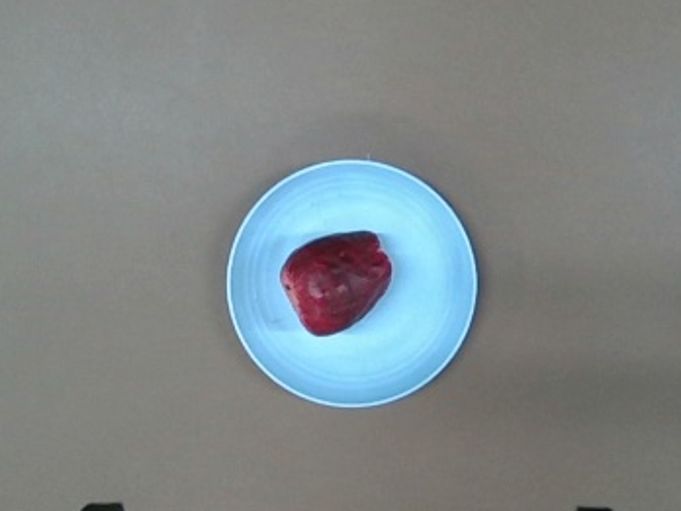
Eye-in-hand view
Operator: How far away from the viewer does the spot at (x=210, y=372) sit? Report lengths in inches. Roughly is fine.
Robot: 25
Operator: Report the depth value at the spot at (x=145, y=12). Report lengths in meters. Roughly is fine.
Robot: 0.62
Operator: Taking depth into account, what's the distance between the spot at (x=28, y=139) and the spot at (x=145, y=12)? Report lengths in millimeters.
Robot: 140
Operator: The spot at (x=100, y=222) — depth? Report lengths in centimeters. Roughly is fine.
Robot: 64
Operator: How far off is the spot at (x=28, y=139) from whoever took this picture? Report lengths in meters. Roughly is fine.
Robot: 0.63
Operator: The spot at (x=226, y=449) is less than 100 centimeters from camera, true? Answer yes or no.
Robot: yes
